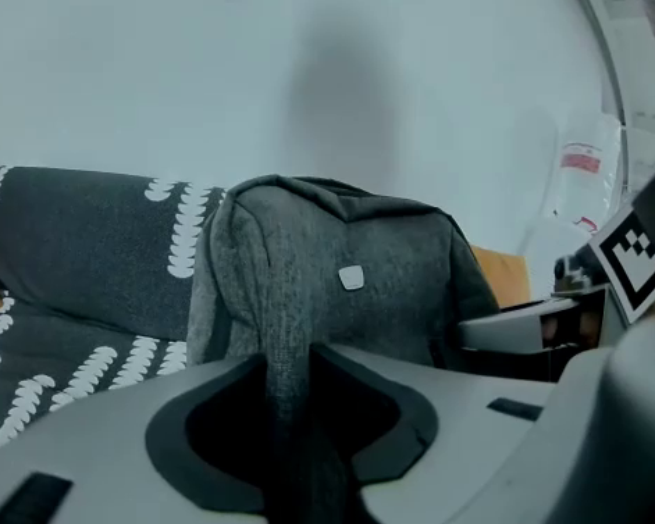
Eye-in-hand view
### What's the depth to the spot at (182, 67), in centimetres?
22.1

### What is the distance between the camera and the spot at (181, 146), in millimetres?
288

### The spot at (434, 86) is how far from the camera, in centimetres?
37.9

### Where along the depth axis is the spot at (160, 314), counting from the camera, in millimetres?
311

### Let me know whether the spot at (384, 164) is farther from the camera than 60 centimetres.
No.

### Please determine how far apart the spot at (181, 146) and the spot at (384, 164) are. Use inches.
16.4

